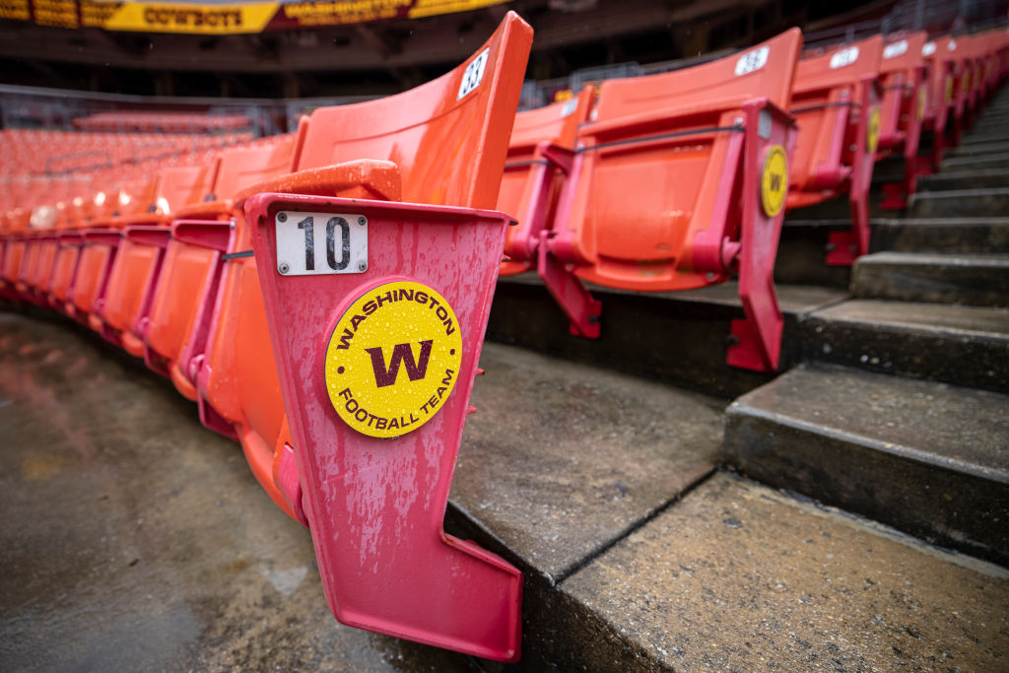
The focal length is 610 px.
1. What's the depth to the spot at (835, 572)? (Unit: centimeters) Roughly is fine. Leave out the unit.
81
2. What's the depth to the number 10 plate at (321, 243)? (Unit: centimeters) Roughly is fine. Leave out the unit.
57
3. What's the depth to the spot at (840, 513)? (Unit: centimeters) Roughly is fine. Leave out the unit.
96
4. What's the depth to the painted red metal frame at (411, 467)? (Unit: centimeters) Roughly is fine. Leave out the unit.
69
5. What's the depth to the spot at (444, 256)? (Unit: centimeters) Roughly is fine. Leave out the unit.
66
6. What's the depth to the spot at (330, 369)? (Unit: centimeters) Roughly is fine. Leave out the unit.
59
